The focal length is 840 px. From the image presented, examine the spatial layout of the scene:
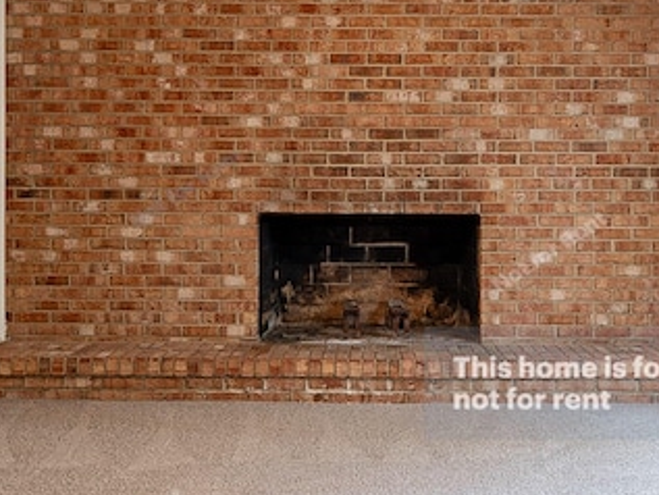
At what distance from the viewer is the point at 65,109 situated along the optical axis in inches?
189

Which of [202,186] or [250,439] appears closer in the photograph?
[250,439]

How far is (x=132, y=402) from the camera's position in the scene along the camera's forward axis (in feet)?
14.4

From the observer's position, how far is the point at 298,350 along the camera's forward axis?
180 inches

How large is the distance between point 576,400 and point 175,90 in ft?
9.02

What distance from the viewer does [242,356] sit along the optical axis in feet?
14.6

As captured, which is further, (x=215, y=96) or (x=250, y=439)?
(x=215, y=96)

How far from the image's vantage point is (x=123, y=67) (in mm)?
4757

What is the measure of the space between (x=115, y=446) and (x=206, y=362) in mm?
819

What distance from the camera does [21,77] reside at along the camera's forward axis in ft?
15.7

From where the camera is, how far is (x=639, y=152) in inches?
184

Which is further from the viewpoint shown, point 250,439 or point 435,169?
point 435,169

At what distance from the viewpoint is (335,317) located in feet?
17.4

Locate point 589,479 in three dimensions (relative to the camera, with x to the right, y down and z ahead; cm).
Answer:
(98, 87, 318)

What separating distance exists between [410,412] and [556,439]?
76 cm

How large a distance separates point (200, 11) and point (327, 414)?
2.34m

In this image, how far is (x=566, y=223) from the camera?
4.72 m

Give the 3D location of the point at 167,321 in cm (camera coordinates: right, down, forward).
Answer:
(-92, 41, 487)

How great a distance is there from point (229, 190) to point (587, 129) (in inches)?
81.3

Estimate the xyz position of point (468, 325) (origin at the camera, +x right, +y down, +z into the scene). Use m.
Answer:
(0.85, 0.47, 5.11)

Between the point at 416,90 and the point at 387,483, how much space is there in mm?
2364
